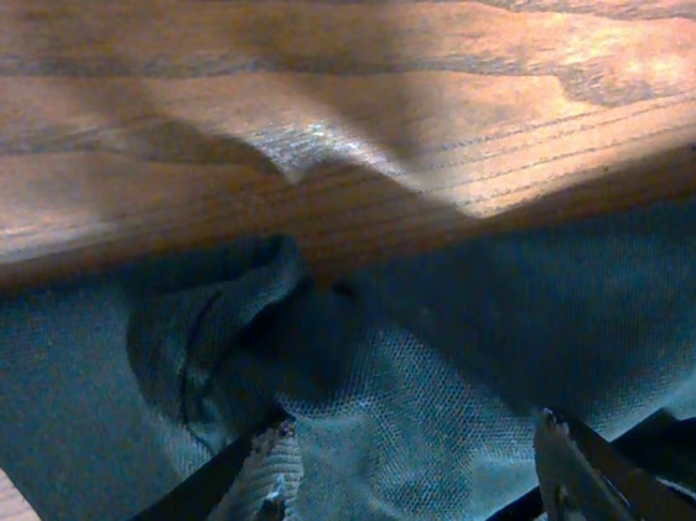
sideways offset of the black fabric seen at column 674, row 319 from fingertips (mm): right 68
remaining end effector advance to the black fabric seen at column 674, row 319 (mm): 35
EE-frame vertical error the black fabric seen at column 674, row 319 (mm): up 4
